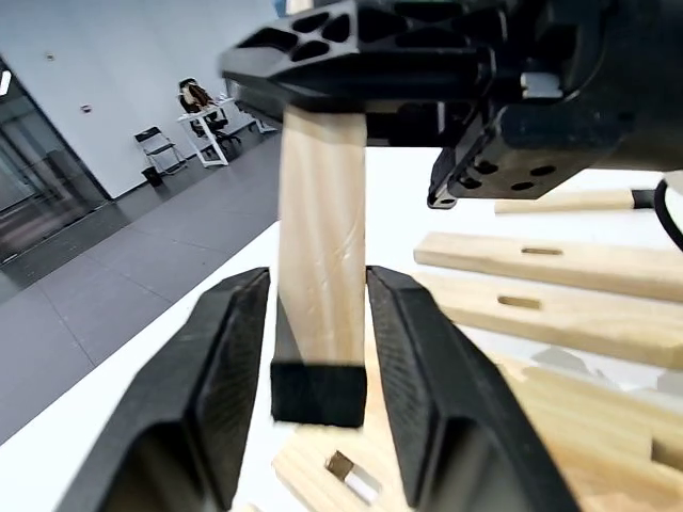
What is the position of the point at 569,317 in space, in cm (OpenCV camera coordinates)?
(17.5, 3.6, 24.7)

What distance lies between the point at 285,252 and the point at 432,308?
5.1 cm

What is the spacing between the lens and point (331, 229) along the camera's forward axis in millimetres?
100

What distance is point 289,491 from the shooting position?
21.3 centimetres

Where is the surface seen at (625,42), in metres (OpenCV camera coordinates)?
(0.069, -0.055, 0.076)

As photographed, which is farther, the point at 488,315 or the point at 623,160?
the point at 488,315

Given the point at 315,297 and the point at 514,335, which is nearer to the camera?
the point at 315,297

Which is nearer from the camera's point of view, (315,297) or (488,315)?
(315,297)

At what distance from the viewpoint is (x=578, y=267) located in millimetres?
273

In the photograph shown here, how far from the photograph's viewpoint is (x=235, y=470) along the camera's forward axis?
0.221 feet

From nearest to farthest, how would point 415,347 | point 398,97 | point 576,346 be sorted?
1. point 415,347
2. point 398,97
3. point 576,346

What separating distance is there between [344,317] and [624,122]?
0.291 feet

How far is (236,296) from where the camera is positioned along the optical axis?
0.074 metres

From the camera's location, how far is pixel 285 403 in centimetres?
9.4

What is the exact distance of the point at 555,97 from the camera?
0.080m

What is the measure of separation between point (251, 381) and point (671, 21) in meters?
0.132

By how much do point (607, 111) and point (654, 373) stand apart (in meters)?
0.210

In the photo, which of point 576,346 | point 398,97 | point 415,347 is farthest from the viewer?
point 576,346

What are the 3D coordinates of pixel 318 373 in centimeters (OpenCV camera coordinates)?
(-0.6, 3.0, 9.4)

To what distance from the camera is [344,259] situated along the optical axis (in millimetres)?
99

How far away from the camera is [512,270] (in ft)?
0.990

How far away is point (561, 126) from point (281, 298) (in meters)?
0.087

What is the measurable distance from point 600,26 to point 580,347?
22.4 centimetres
